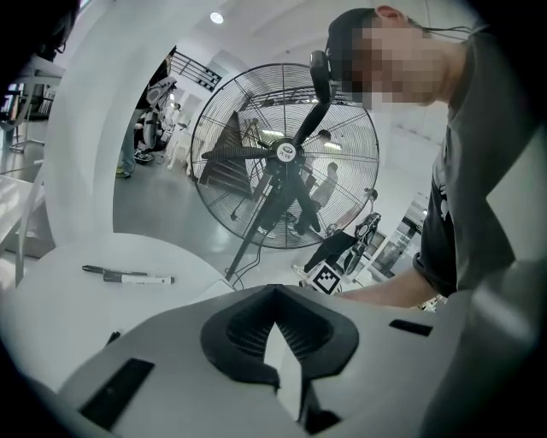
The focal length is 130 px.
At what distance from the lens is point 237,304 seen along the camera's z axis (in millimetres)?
69

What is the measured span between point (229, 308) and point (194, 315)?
20 mm

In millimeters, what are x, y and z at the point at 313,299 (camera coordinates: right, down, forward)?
(26, 52, 74)

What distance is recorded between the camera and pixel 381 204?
2.340 meters

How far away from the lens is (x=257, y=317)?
3.00 inches

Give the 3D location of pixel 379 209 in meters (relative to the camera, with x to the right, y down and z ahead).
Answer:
(2.336, -0.229, 2.363)

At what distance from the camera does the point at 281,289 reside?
0.093 m

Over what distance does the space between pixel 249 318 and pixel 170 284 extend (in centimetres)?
23.9

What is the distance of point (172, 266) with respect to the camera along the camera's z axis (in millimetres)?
232

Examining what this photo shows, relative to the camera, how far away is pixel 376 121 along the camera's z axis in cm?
149.8

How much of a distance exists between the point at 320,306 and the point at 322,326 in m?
0.013

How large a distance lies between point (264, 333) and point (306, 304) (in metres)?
0.048

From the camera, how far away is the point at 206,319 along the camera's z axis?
0.053 meters

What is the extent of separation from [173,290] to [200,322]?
0.761ft

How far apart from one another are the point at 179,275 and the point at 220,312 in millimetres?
248

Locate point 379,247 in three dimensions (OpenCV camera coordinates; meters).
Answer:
(2.324, 0.617, 2.321)

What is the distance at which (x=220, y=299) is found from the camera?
0.240ft

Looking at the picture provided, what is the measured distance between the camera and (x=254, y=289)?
0.308ft
